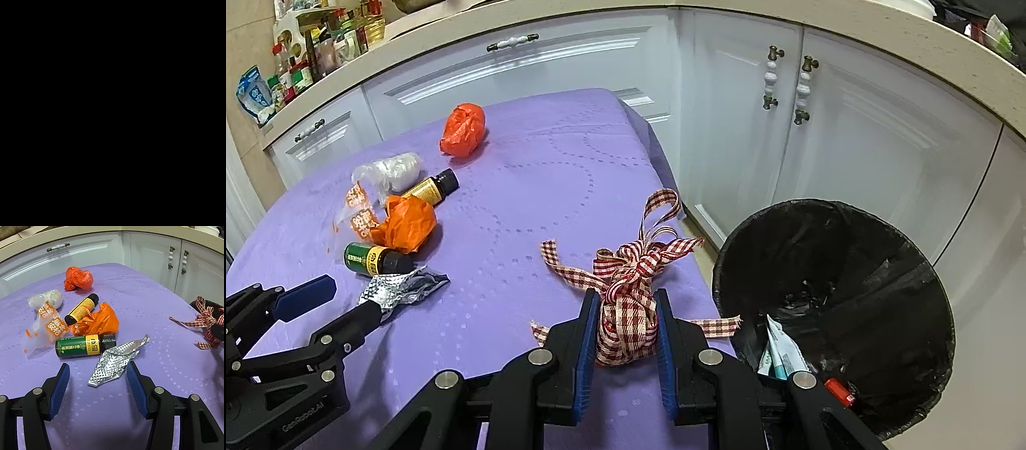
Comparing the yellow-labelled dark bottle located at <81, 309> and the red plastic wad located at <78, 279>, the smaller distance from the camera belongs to the yellow-labelled dark bottle.
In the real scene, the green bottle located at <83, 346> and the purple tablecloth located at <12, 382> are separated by 11 cm, point to point.
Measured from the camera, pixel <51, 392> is 7 cm away.
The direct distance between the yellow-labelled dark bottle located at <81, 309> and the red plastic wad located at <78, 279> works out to 9 cm.
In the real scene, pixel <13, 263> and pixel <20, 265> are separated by 4 cm, point to point.
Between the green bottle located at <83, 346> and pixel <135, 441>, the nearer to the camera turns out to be pixel <135, 441>.
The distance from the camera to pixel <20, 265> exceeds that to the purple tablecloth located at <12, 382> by 29 cm.
